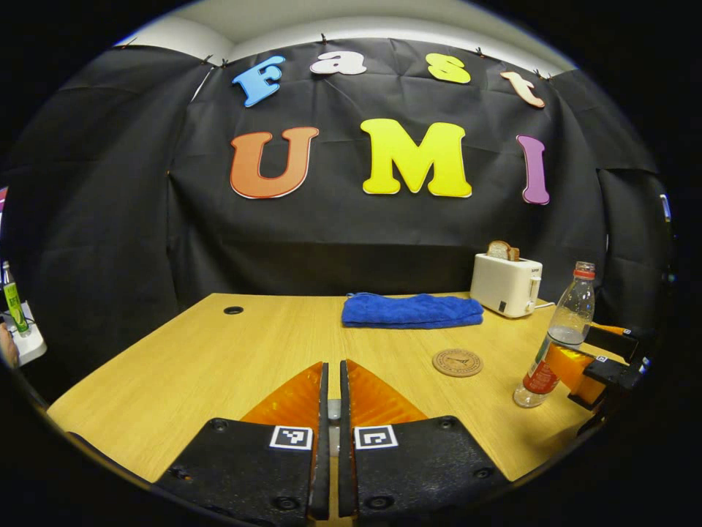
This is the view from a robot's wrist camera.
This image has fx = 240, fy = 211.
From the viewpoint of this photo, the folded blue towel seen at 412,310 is 0.53 m away.
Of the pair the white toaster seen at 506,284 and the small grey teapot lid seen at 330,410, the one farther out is the white toaster.
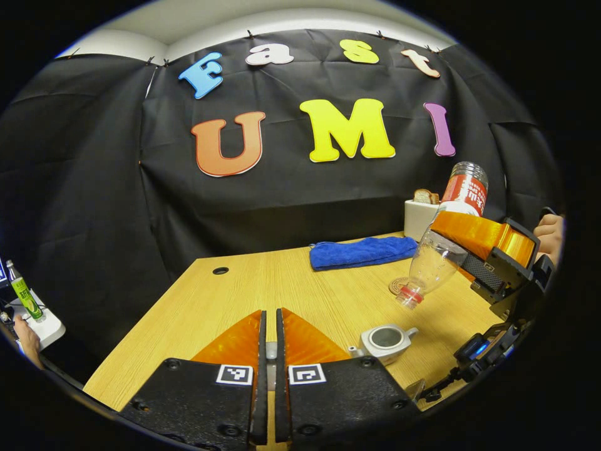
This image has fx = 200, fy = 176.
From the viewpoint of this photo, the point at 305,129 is 0.70 m away.
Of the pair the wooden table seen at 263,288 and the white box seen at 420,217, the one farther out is the white box.
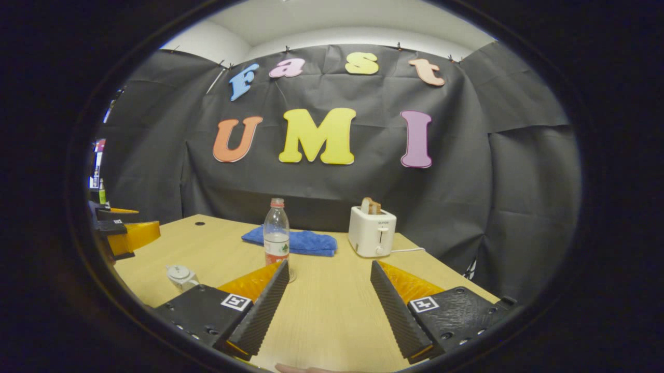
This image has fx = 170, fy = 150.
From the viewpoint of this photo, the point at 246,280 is 0.09 m away.
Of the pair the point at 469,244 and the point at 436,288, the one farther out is the point at 469,244.
